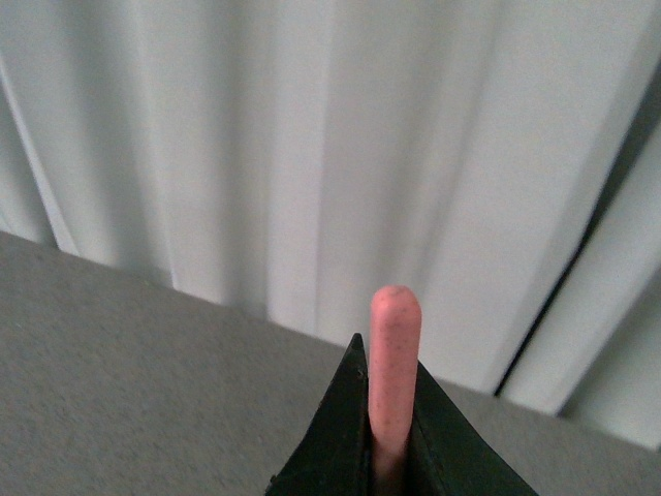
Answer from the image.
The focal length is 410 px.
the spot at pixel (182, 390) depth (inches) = 17.6
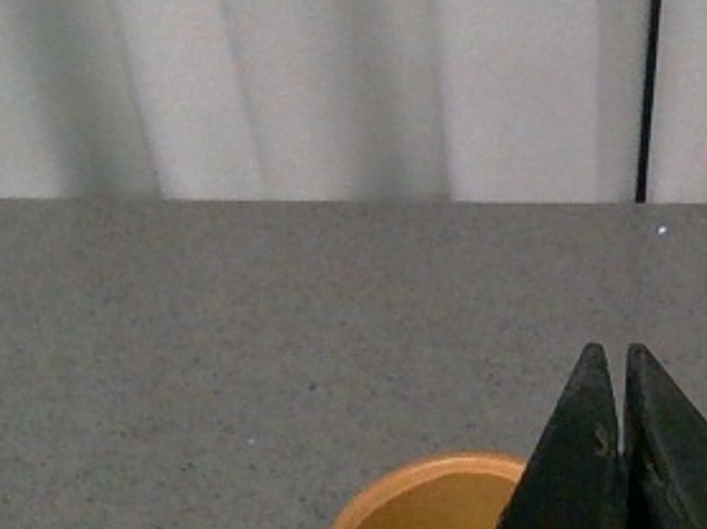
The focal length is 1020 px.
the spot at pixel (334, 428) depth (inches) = 20.0
